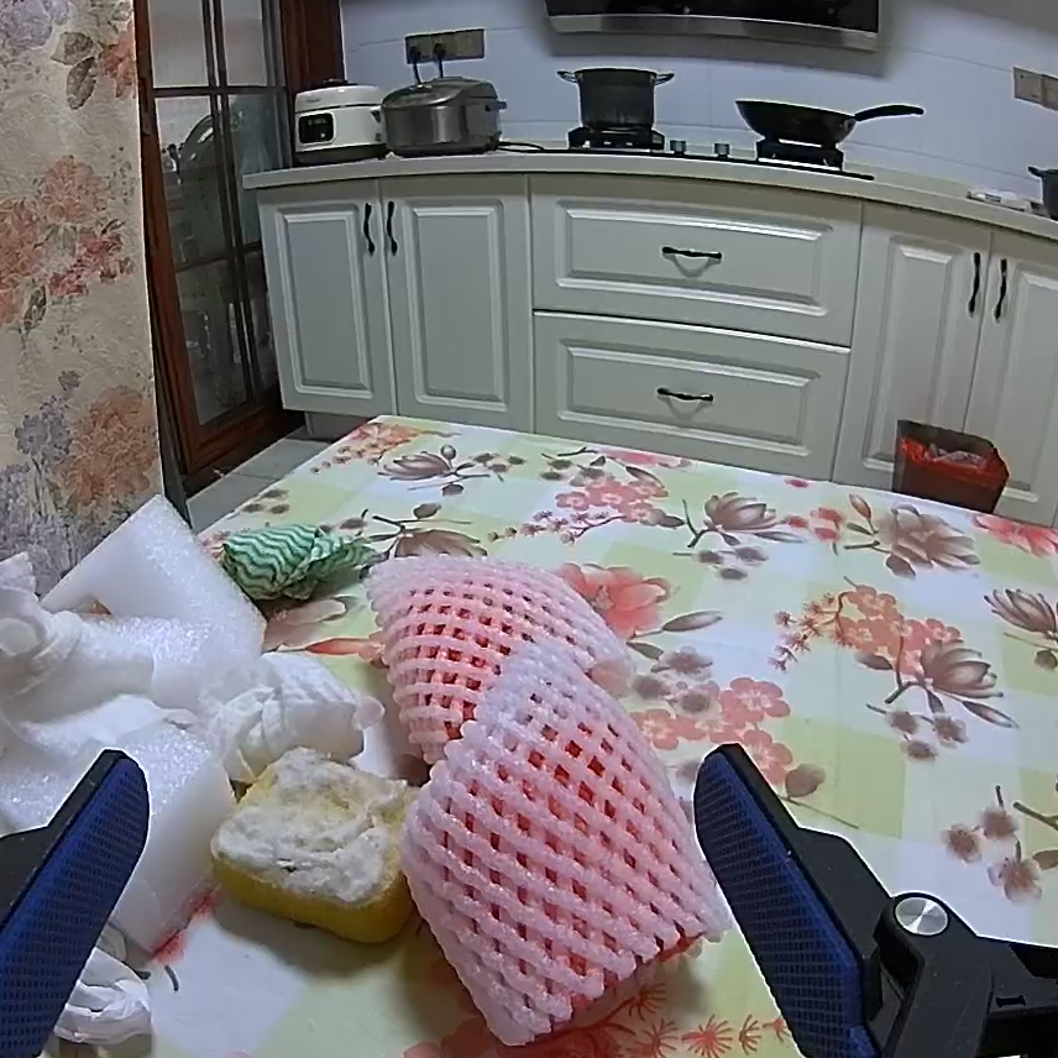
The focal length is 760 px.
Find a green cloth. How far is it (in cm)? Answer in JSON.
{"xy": [296, 554], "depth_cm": 38.6}
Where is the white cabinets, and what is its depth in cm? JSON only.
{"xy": [691, 325], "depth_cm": 154.8}
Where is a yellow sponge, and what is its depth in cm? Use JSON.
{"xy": [314, 844], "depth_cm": 22.3}
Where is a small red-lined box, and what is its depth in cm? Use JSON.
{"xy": [951, 467], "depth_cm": 122.0}
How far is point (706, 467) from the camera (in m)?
0.502
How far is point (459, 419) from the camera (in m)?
1.941
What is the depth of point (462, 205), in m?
1.642
